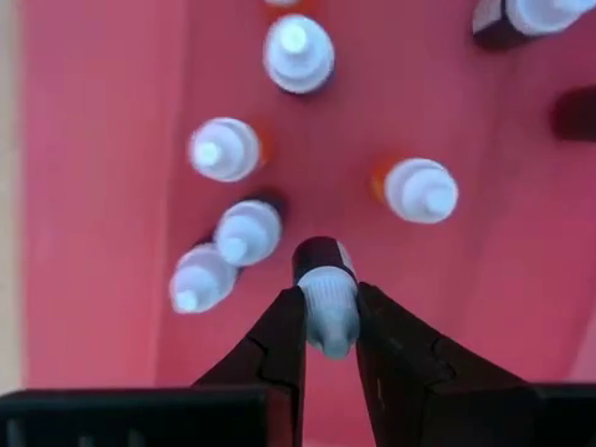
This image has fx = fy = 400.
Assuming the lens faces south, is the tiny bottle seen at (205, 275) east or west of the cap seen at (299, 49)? east
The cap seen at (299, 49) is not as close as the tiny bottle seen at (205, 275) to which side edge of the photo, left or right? left
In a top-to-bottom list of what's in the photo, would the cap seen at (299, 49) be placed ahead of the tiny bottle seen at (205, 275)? yes
